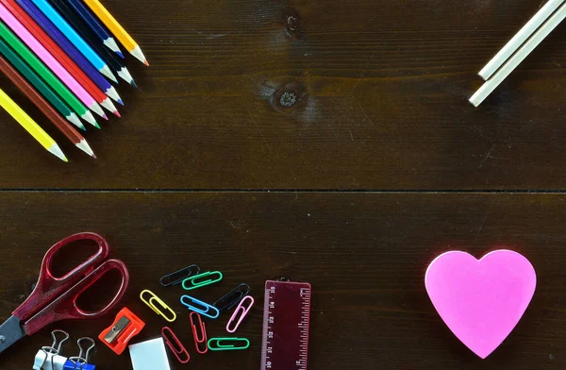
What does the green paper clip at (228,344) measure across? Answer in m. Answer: 0.008 meters or so.
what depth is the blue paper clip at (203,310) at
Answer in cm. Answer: About 48.7 centimeters.
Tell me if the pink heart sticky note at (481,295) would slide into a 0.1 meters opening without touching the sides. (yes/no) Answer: Yes.
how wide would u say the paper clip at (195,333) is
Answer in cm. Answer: Probably around 0.9 centimeters.
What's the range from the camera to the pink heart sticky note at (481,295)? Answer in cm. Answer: Its depth is about 47.5 centimeters.
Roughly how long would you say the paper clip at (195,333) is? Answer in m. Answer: That's around 0.028 meters.
